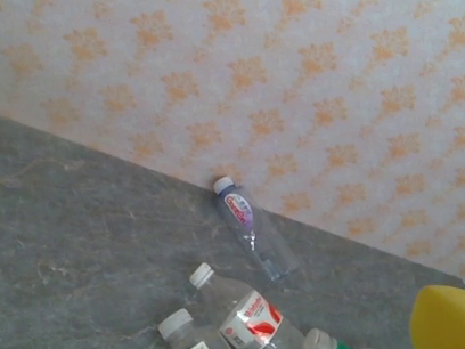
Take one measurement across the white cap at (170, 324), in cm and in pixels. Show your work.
True size ≈ 4.0 cm
Opposite edges: (159, 333), (188, 312)
Size in pixels = sqrt((188 - 159)^2 + (333 - 312)^2) = 36 px
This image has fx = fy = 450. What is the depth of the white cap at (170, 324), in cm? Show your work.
Distance from the camera = focal length * true size / size in pixels = 450 * 4.0 / 36 = 50.0 cm
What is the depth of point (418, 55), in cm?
59.1
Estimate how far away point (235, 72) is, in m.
0.620
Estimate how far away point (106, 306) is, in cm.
53.5
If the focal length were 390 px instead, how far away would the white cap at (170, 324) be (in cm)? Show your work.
Distance from the camera = focal length * true size / size in pixels = 390 * 4.0 / 36 = 43.3 cm
